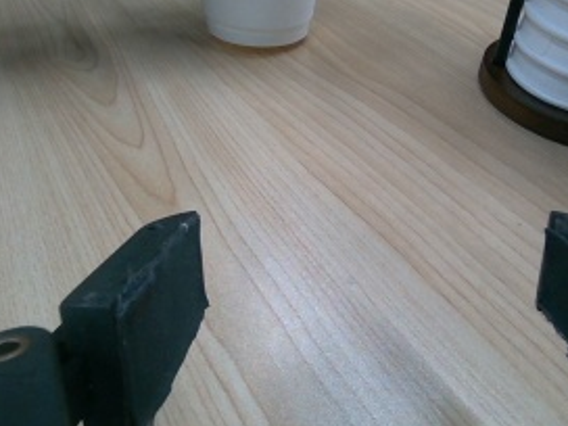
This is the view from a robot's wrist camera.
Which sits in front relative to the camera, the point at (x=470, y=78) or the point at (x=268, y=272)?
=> the point at (x=268, y=272)
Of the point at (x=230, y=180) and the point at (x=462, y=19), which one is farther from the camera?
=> the point at (x=462, y=19)
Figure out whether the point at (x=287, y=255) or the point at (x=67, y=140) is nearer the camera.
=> the point at (x=287, y=255)
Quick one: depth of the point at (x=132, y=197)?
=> 180 millimetres
